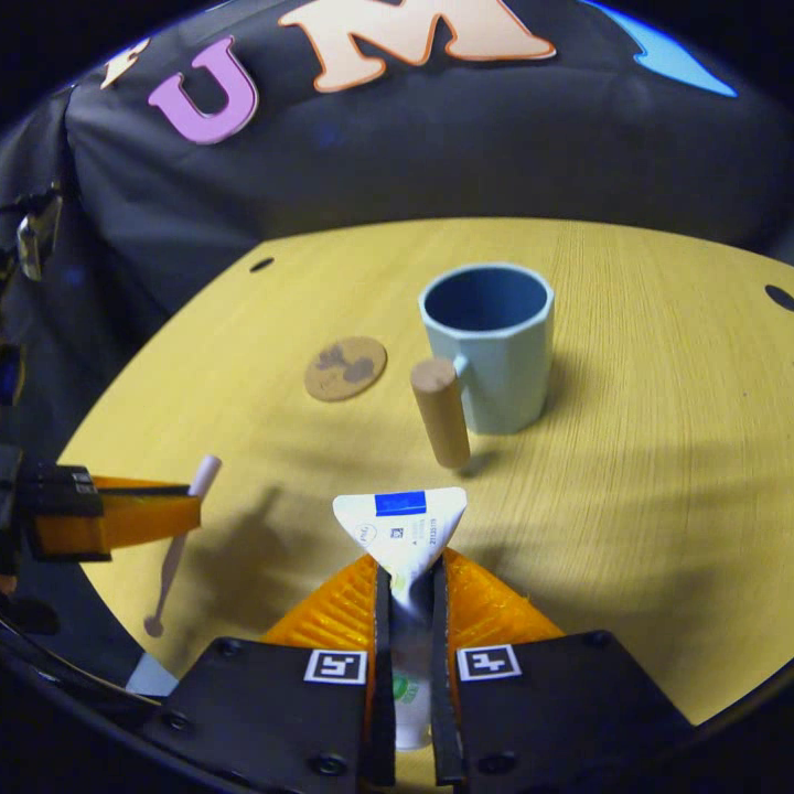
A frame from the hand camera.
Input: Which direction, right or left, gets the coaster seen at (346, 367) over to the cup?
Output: Right
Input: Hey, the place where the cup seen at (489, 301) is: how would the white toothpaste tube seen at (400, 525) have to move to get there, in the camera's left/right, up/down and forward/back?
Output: Right 2.2 inches, then up 5.0 inches, then forward 3.6 inches
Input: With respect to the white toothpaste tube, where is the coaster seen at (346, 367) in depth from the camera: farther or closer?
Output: Farther
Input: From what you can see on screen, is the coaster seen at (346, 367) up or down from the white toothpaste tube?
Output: Up
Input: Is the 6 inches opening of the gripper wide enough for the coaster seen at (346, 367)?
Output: Yes
